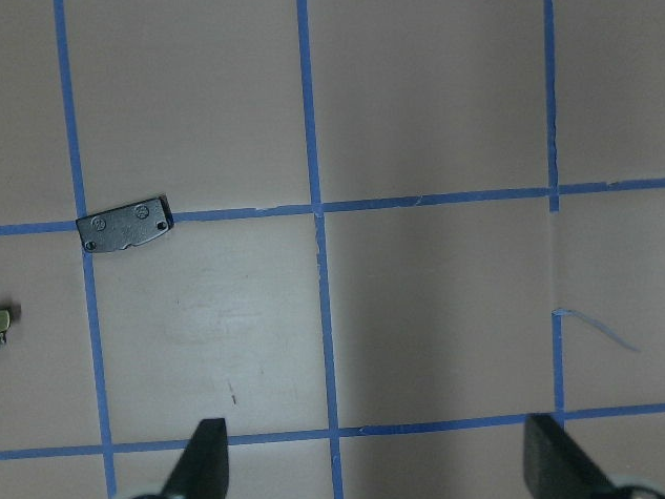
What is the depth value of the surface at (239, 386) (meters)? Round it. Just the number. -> 0.52
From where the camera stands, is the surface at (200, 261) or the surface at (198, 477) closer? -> surface at (198, 477)
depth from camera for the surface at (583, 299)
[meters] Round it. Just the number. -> 0.51
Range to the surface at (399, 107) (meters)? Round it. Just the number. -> 0.49
